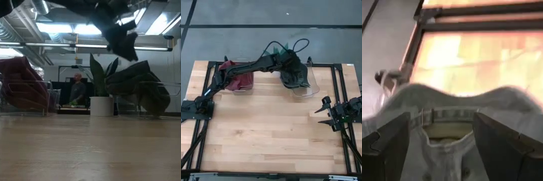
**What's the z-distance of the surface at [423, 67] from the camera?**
15.2 inches

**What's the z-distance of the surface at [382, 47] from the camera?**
60.9 inches

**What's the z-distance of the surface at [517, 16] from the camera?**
15.7 inches

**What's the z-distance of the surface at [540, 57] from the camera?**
13.9 inches

